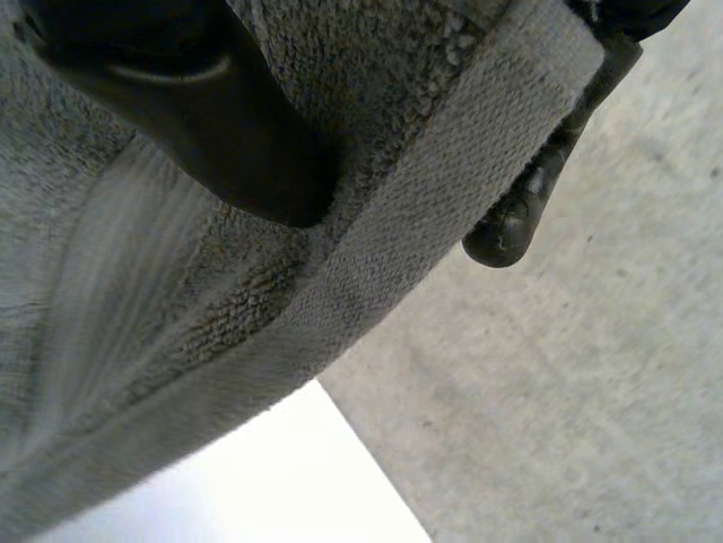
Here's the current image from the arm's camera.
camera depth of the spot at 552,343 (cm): 59
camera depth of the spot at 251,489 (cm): 49
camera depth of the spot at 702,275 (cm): 53
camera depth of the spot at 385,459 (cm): 69
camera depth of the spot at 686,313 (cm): 54
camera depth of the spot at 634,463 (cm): 56
